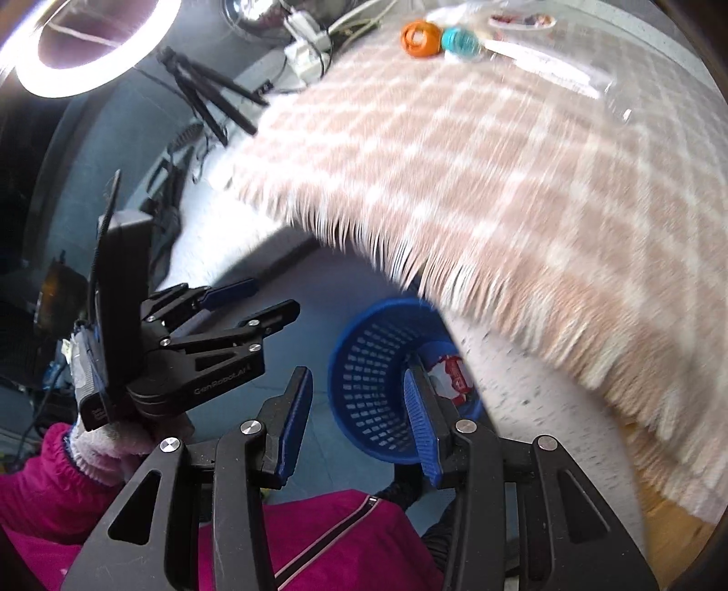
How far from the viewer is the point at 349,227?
18.5 centimetres

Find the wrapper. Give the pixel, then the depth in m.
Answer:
(450,372), 0.526 m

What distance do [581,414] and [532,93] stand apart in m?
0.231

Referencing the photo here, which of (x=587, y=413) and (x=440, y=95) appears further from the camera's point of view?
(x=440, y=95)

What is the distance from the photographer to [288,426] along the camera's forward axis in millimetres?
80

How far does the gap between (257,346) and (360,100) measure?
253 mm

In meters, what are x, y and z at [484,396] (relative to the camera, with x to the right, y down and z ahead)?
(0.061, 0.046, 0.122)

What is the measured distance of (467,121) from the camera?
0.165 metres

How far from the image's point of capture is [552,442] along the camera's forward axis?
6.4 centimetres

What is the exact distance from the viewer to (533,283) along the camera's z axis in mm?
101

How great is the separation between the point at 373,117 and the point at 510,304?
205mm

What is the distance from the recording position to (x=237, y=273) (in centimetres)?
25.7

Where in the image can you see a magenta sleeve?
(41,490)

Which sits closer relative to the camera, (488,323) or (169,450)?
(169,450)

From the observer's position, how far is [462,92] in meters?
0.177

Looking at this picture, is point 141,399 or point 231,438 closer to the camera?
point 231,438

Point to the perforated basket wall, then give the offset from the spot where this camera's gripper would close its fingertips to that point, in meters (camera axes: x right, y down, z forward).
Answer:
(373, 400), offset (0.028, 0.160, 0.406)

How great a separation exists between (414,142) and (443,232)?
9.0cm

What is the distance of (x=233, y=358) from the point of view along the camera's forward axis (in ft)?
0.464

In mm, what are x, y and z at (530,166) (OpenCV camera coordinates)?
(102, -81, 129)
